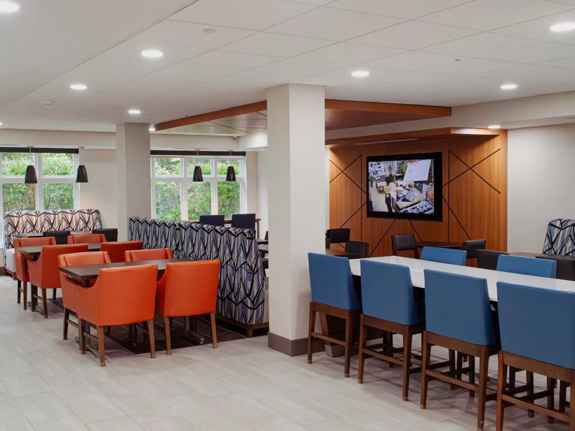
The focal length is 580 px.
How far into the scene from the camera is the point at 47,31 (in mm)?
3602

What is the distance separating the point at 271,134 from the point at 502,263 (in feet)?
8.27

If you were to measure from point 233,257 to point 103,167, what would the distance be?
7.02m

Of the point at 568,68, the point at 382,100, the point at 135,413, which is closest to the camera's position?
the point at 135,413

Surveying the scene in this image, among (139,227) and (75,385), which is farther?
(139,227)

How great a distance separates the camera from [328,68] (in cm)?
480

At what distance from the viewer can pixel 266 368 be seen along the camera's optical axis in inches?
208

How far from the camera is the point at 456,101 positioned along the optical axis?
6988 millimetres

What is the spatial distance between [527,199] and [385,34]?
17.2 ft

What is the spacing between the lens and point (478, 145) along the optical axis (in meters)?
8.48

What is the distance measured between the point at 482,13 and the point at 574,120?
4410mm

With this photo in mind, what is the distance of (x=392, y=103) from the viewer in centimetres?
690

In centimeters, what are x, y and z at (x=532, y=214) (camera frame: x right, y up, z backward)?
(343, 1, -805)

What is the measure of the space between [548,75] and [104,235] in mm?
7076

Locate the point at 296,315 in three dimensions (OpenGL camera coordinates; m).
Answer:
(0.09, -0.99, -5.68)

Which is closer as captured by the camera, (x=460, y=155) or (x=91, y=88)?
(x=91, y=88)

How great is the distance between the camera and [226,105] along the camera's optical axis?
23.0 ft

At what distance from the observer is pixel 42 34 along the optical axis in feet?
12.0

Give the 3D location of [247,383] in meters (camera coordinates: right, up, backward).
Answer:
(-0.34, -1.42, -4.86)

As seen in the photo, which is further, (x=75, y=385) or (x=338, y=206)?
(x=338, y=206)

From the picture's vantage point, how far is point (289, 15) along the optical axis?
3.29m

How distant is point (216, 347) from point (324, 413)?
2025mm

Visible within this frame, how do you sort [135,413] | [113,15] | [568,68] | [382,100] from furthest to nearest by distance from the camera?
[382,100] > [568,68] > [135,413] > [113,15]
